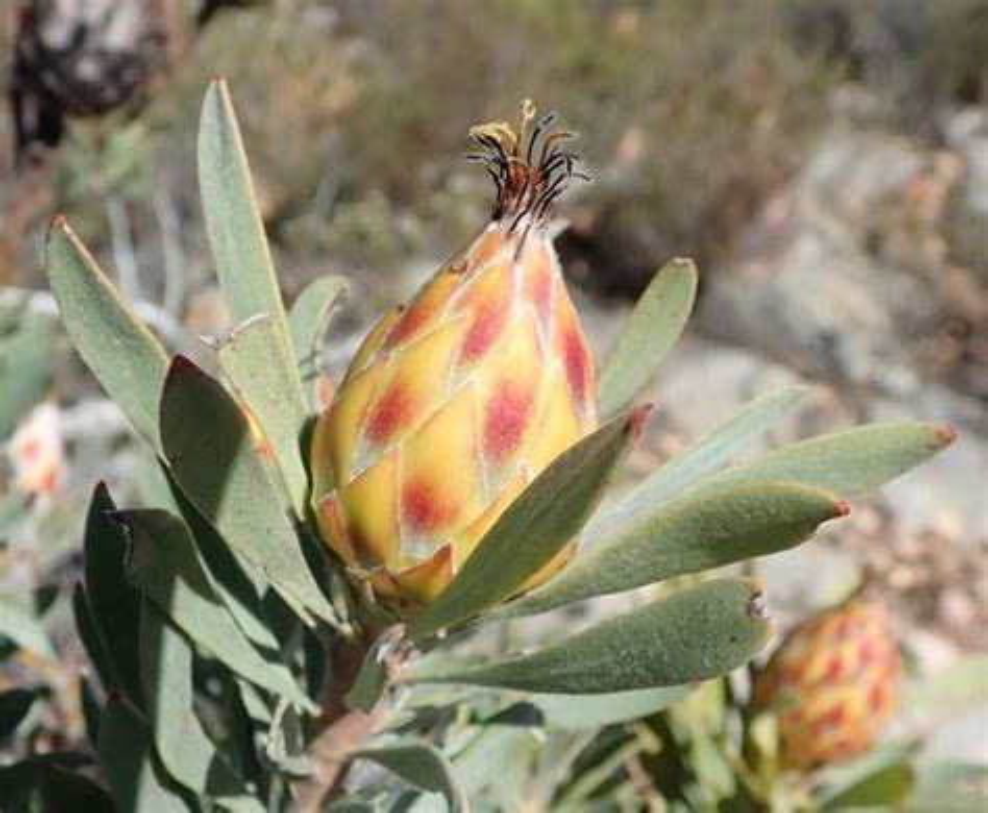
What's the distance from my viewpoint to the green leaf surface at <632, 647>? 28.8 centimetres
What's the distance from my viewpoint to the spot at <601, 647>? 29.3 centimetres
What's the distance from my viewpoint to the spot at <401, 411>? 29.5 centimetres
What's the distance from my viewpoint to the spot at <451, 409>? 29.2 centimetres
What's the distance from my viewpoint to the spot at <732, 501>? 27.3 centimetres
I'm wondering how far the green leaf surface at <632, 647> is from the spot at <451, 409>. 4.1 centimetres
